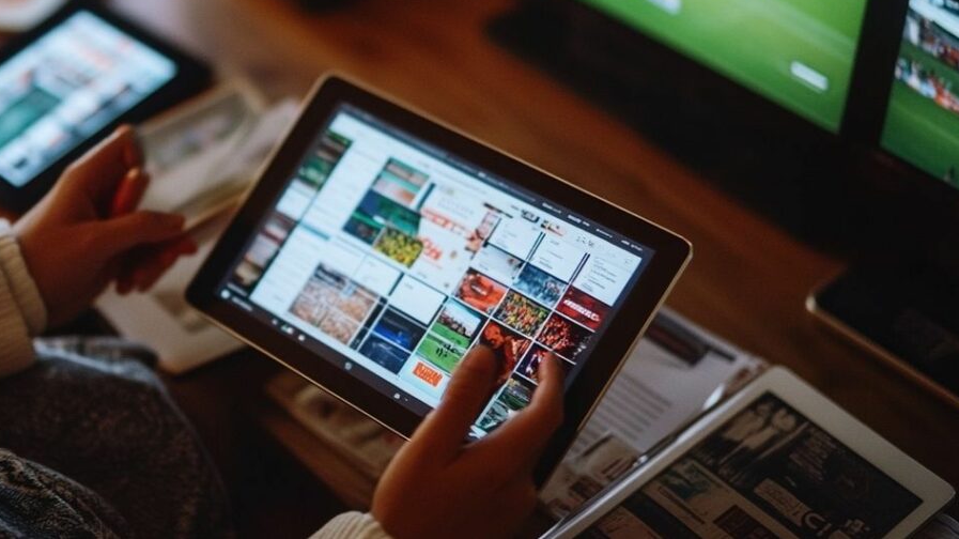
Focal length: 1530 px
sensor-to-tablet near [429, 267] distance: 0.748 meters
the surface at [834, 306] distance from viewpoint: 0.814 meters
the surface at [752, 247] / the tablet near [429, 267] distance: 0.216 meters
